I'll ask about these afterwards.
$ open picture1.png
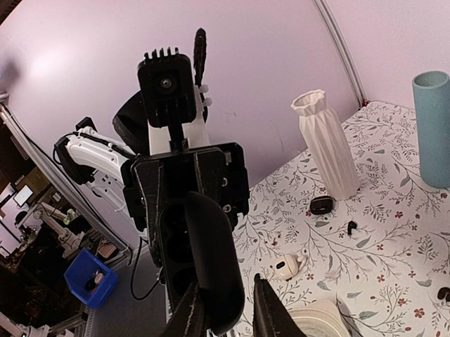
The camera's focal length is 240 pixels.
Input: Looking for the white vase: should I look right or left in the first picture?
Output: right
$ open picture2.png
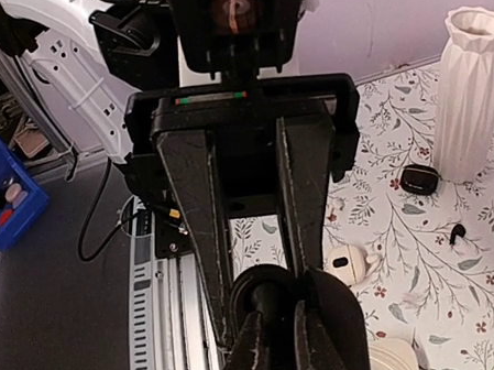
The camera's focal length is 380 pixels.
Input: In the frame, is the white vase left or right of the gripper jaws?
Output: right
